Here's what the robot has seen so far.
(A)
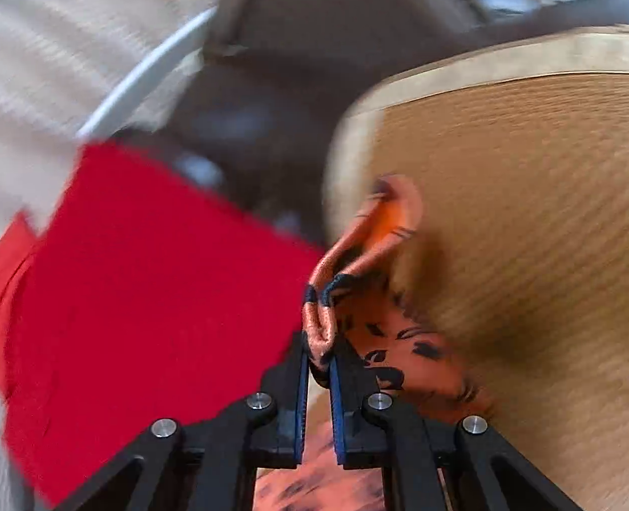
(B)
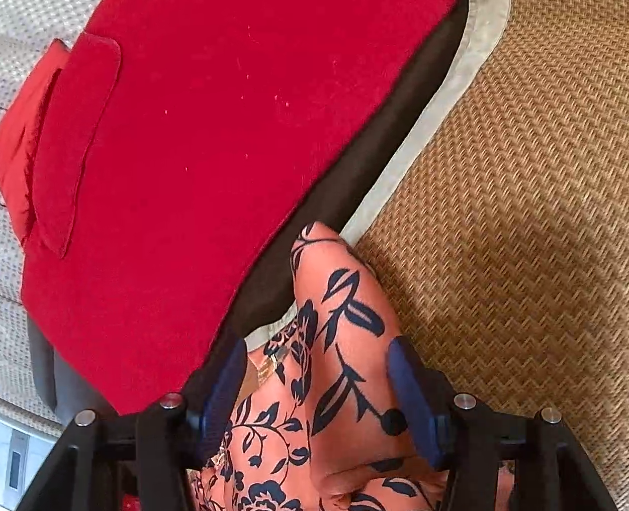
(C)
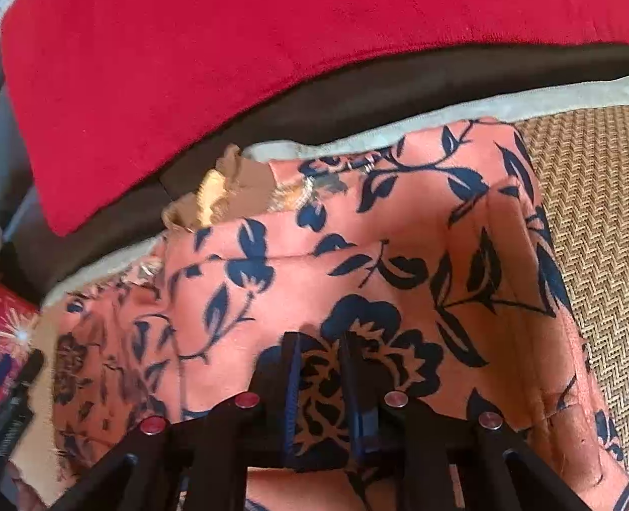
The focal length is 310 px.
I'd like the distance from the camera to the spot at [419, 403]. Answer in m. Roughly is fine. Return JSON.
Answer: {"answer_m": 0.08}
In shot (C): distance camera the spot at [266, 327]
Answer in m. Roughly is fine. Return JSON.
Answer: {"answer_m": 0.14}
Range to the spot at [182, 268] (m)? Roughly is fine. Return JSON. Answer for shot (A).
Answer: {"answer_m": 0.44}
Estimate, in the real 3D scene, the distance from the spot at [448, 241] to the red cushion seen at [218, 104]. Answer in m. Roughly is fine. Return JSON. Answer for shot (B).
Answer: {"answer_m": 0.29}
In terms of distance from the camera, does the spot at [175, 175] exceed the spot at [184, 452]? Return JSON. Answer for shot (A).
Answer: {"answer": true}
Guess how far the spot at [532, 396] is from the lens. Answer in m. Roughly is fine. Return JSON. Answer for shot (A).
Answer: {"answer_m": 0.15}
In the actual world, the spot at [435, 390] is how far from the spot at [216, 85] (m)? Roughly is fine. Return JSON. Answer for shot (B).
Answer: {"answer_m": 0.36}
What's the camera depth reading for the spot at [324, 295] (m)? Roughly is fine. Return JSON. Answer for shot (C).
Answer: {"answer_m": 0.14}
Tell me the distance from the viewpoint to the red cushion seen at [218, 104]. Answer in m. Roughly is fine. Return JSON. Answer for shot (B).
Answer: {"answer_m": 0.31}
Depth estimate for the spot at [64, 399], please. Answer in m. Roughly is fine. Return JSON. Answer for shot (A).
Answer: {"answer_m": 0.41}
